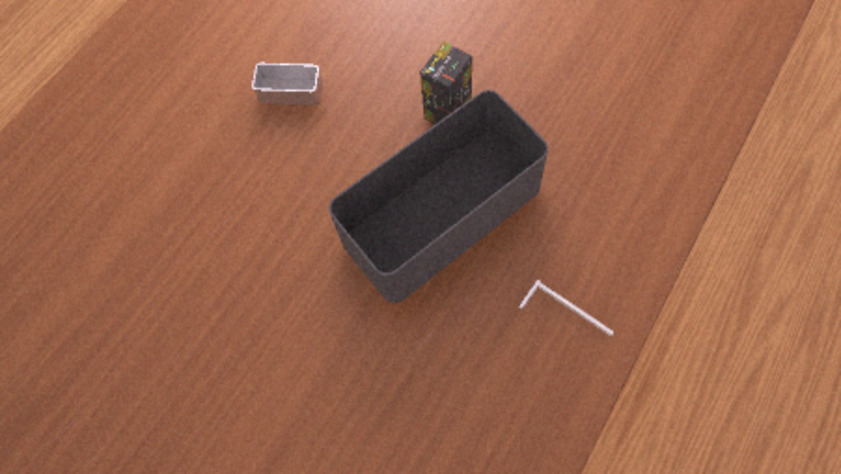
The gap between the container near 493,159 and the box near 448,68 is 0.02 meters.
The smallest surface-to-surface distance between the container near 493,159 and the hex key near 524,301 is 0.06 meters.
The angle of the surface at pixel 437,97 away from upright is 0°.
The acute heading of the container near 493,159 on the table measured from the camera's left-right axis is 38°.
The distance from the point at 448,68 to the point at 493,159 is 0.11 meters.
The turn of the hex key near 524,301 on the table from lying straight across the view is 37°.
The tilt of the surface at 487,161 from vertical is 90°.
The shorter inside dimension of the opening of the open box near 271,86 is 0.03 meters.
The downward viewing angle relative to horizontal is 69°.
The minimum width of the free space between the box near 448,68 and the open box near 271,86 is 0.11 meters.
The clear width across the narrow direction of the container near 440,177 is 0.08 meters.
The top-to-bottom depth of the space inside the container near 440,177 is 0.08 meters.
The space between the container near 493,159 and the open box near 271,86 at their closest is 0.13 meters.
